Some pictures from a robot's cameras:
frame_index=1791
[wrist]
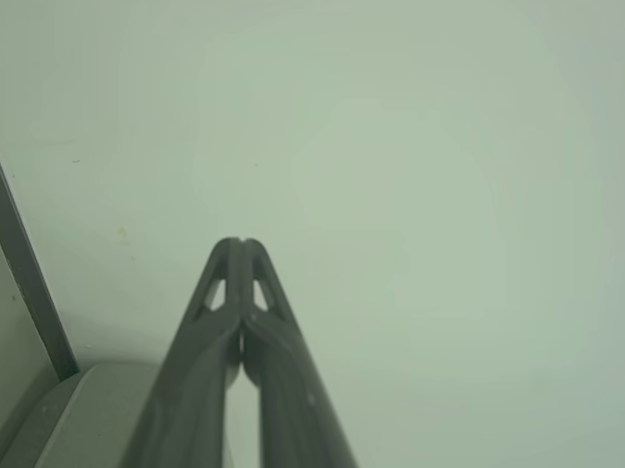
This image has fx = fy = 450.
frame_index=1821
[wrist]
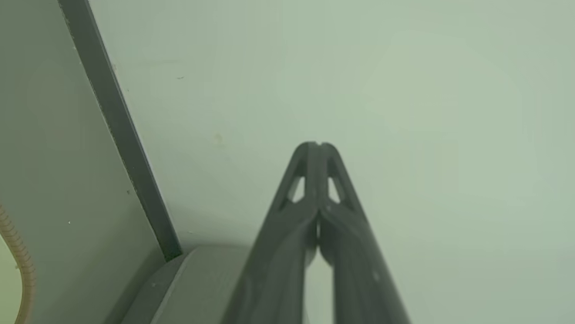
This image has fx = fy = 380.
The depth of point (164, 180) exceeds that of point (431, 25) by 25.6 centimetres.
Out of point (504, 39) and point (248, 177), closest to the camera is point (504, 39).
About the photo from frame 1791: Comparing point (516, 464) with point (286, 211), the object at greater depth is point (516, 464).
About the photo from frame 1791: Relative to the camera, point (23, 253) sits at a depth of 67.5 centimetres.
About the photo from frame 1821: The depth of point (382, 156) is 68.2 centimetres.
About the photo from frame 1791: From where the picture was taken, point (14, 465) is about 58.5 centimetres away.
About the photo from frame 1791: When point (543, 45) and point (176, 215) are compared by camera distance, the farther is point (176, 215).
